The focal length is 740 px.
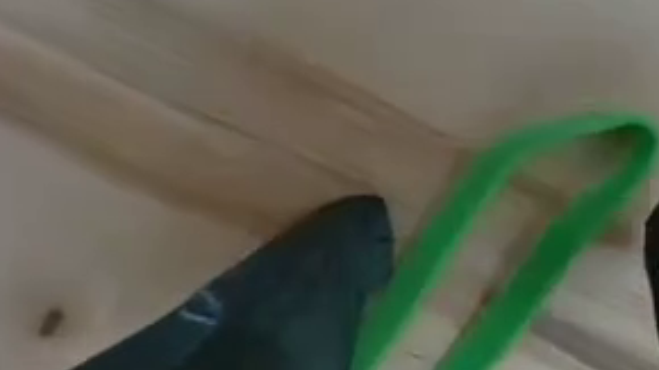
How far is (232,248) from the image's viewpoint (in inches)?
4.09

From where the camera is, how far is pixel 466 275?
0.352 feet

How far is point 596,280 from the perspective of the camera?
108 mm

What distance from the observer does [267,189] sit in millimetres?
101

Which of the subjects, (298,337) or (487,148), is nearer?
(298,337)

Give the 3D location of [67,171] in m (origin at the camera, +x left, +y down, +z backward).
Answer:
(0.032, -0.002, -0.099)

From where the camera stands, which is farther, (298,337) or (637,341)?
(637,341)

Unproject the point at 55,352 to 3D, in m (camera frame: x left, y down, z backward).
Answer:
(0.036, 0.022, -0.108)

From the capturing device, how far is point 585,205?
0.341 ft

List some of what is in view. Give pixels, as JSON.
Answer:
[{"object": "green rubber band", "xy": [598, 150]}]

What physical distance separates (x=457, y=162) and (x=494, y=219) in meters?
0.010

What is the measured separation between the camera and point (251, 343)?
68 mm

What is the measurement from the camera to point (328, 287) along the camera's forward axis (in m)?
0.087

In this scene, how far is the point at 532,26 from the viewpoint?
9.5cm

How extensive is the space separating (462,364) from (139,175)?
0.173 feet

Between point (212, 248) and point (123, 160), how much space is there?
0.016 m
